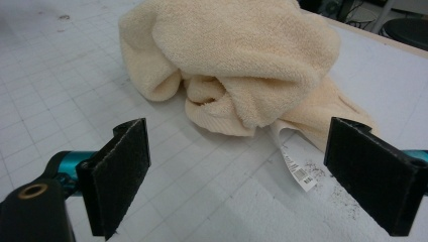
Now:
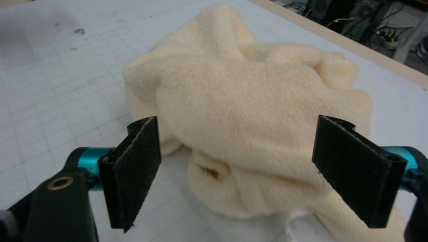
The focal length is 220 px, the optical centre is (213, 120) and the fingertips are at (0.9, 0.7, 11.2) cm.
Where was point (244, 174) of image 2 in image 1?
[237, 84]
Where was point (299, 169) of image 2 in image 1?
[283, 67]
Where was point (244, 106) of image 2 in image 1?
[232, 22]
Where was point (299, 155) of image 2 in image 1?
[282, 58]
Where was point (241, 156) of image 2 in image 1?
[234, 62]
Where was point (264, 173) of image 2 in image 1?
[254, 78]
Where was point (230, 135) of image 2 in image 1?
[222, 46]
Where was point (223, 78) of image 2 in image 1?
[211, 3]
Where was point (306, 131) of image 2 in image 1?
[285, 43]
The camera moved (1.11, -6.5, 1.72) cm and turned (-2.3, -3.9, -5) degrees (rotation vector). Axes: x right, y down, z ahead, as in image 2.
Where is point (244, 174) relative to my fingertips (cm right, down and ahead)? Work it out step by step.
In image 1: (237, 84)
Lens distortion: small
Without the rotation = (237, 84) rotated by (2.3, 3.9, 5) degrees = (256, 77)
Shift in y = 77 - 174 = -97 px
Pixels from centre = 77 - 120 = -43 px
Depth = (focal length × move down - pixels from centre × move ahead) / shift = (220 × (-6.5) - (-43) × 1.72) / (-97) = (-1430 - (-73.96)) / (-97) = -1356.04 / (-97) = 14.0 cm
Right of the camera = (x - centre x) × depth / focal length = (244 - 213) × 14.0 / 220 = 2.0 cm
Down from the camera = (y - centre y) × depth / focal length = (174 - 120) × 14.0 / 220 = 3.4 cm
Offset = (right, down, depth) - fingertips = (2.0, 3.4, 14.0) - (0.9, 0.7, 11.2) = (1.1, 2.7, 2.8) cm
Between the fingers? no
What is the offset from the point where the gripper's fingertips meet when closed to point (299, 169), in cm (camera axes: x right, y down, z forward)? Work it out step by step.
In image 1: (283, 67)
Lens distortion: small
Without the rotation = (283, 67) rotated by (2.3, 3.9, 5) degrees = (306, 63)
Shift in y = 63 - 169 = -106 px
Pixels from centre = 63 - 120 = -57 px
Depth = (focal length × move down - pixels from centre × move ahead) / shift = (220 × (-6.5) - (-57) × 1.72) / (-106) = (-1430 - (-98.04)) / (-106) = -1331.96 / (-106) = 12.6 cm
Right of the camera = (x - centre x) × depth / focal length = (299 - 213) × 12.6 / 220 = 4.9 cm
Down from the camera = (y - centre y) × depth / focal length = (169 - 120) × 12.6 / 220 = 2.8 cm
Offset = (right, down, depth) - fingertips = (4.9, 2.8, 12.6) - (0.9, 0.7, 11.2) = (4.0, 2.1, 1.4) cm
Between the fingers? no
